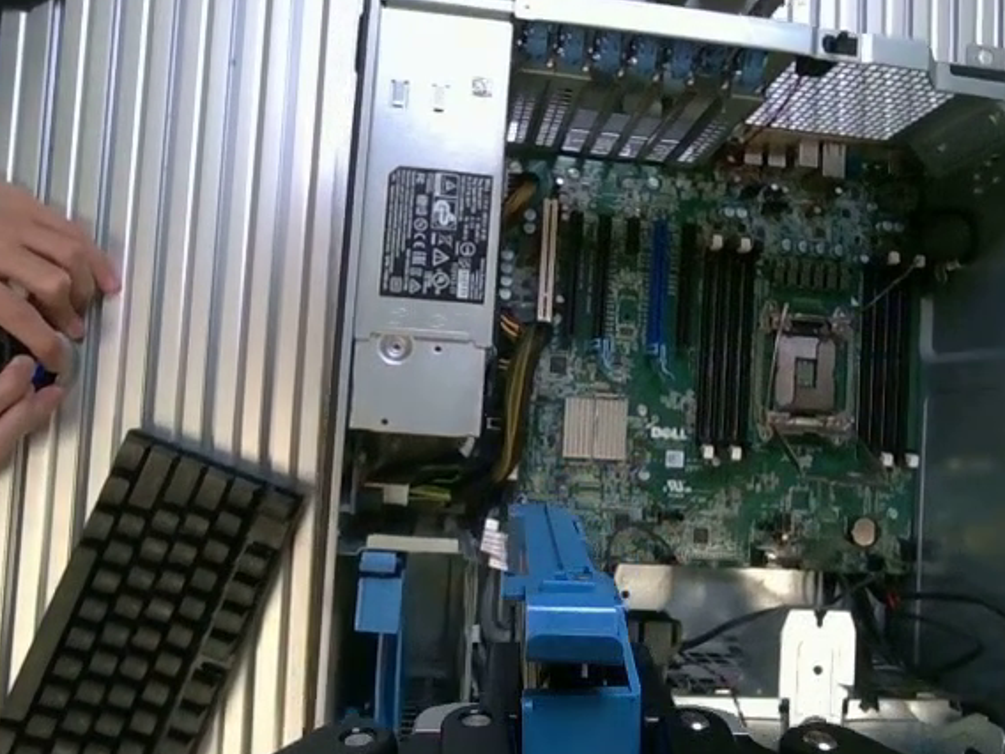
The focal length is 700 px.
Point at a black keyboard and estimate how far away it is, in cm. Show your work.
Location: (108, 710)
Edge pixels: (47, 613), (221, 691)
Size in pixels = √((221 - 47)² + (691 - 613)²) = 191 px
Physical size ≈ 11.9 cm
Depth = focal length · physical size / size in pixels = 700 · 11.9 / 191 = 43.6 cm
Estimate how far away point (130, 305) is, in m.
0.477
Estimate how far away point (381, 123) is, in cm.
33.4
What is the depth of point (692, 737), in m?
0.095
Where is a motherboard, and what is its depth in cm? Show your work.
Location: (724, 400)
Edge pixels: (705, 561), (712, 168)
Size in pixels = √((712 - 705)² + (561 - 168)²) = 393 px
Physical size ≈ 28.3 cm
Depth = focal length · physical size / size in pixels = 700 · 28.3 / 393 = 50.4 cm
